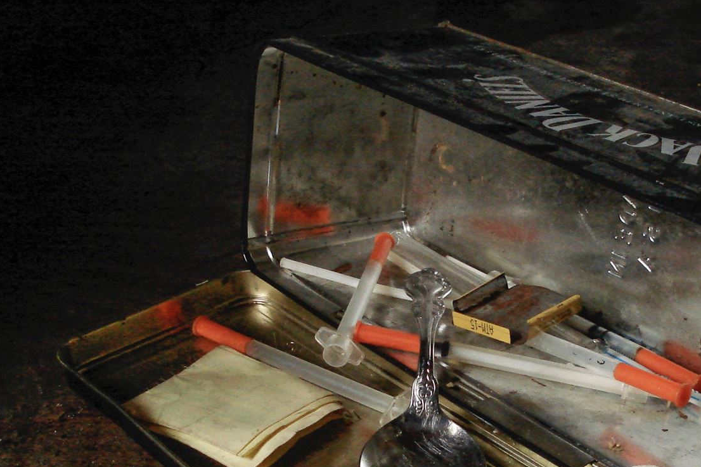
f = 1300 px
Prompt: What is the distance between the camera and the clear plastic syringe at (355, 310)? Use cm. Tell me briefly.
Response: I'd estimate 44.0 cm.

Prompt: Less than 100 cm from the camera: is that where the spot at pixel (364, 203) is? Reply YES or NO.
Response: YES

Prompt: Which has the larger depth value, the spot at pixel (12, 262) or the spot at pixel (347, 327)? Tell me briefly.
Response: The spot at pixel (12, 262), by depth.

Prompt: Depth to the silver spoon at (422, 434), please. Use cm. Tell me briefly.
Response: 38.9 cm or so.

